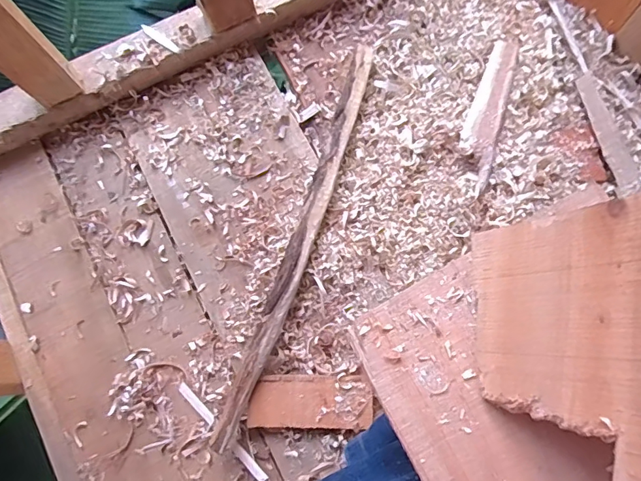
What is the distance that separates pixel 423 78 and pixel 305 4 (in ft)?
0.52

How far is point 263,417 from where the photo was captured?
0.44 meters

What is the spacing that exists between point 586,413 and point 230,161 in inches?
15.77

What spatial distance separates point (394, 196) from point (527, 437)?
27.6 cm

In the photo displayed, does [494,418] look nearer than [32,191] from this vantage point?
Yes

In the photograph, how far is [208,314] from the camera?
1.546 ft

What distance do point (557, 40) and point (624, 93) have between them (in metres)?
0.09

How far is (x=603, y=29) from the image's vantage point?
0.50 meters

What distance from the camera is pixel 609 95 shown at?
1.592 ft

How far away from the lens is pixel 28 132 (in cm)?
49.5

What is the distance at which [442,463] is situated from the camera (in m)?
0.27

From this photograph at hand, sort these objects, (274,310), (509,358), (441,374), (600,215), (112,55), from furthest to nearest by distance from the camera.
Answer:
(112,55) > (274,310) > (441,374) > (509,358) > (600,215)

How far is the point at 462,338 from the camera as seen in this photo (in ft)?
0.95

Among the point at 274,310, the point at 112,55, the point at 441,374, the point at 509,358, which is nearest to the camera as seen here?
the point at 509,358

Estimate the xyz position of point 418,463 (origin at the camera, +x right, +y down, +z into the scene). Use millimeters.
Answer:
(57, 130, 268)

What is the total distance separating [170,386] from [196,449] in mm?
64

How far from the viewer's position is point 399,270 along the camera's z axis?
471 mm

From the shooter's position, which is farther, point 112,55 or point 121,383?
point 112,55

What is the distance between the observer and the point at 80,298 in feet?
1.55

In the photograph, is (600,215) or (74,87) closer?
(600,215)

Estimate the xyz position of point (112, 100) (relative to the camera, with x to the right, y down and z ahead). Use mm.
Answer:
(-230, -154, 510)

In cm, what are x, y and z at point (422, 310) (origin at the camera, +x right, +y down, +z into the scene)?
(6.6, 4.5, 29.9)

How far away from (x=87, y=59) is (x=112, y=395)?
35.1cm
